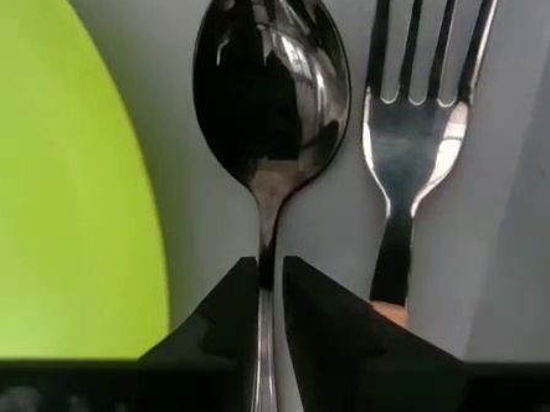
[INFO] viewer distance to the spot at <217, 214> (mm): 118
[INFO] the spot at <469, 165> or the spot at <4, 109> farther away: spot at <4, 109>
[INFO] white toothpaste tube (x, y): no white toothpaste tube in view
[INFO] dark spoon pixel: <271, 91>
